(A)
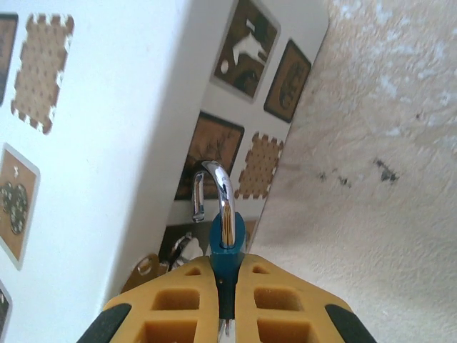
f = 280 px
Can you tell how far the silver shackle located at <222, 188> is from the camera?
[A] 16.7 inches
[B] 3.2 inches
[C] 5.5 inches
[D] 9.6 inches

[B]

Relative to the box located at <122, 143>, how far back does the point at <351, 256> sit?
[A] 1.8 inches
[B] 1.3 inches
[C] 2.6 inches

[A]

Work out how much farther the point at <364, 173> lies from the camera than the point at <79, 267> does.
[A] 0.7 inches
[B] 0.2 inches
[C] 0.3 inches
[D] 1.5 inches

[D]

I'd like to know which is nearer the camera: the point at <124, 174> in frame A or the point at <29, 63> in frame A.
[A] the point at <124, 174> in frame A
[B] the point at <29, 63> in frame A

[A]

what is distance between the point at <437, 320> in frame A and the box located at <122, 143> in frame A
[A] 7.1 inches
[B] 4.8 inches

[B]

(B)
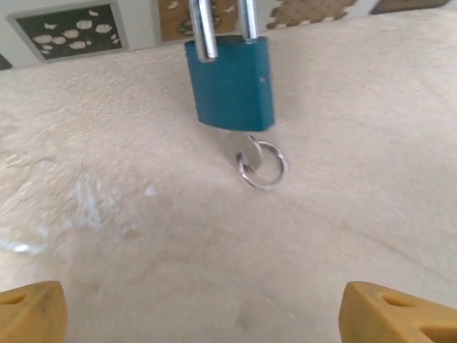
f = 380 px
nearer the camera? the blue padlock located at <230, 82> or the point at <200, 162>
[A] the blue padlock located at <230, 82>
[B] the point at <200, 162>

[A]

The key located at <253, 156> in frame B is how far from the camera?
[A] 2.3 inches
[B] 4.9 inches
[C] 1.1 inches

[B]

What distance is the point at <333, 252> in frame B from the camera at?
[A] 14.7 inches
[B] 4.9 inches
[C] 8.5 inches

[B]

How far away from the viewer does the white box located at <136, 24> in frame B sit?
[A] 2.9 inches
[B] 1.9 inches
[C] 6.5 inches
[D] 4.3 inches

[D]

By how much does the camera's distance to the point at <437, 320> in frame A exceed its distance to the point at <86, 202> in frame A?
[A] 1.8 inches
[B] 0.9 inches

[B]

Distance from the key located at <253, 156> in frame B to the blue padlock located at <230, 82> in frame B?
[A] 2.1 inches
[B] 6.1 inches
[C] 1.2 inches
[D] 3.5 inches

[C]

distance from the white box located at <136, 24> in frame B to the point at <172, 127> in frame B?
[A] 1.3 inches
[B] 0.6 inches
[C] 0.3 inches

[A]

